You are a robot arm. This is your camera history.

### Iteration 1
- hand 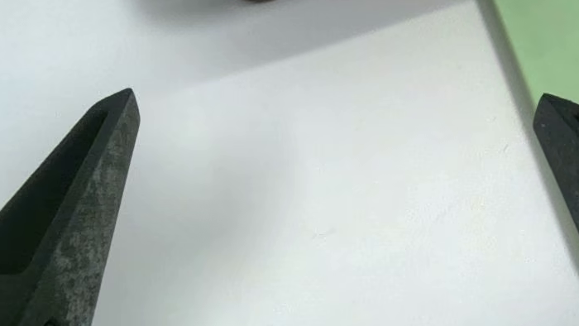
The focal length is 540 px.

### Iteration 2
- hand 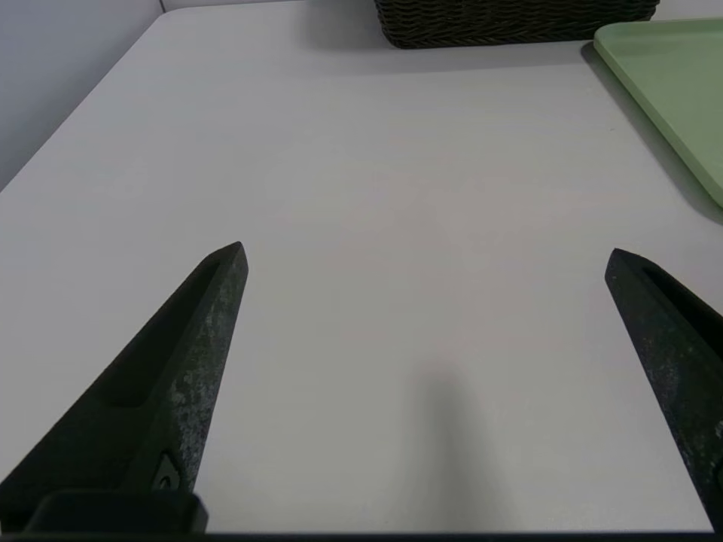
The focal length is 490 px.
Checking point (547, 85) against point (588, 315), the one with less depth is point (588, 315).
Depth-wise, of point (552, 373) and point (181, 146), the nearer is point (552, 373).
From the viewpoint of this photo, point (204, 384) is 9.4 centimeters away.
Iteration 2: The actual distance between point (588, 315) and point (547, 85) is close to 22.4 centimeters.
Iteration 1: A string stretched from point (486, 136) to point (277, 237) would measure 15.1 centimeters.
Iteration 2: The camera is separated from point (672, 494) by 15.1 centimeters.
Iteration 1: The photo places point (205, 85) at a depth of 39.6 centimeters.
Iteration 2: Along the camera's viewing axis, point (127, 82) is 42.3 centimeters out.
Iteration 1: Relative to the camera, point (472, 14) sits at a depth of 36.1 centimeters.
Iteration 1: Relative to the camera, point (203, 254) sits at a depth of 36.7 centimeters.
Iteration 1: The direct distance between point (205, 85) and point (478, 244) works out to 21.9 centimeters.
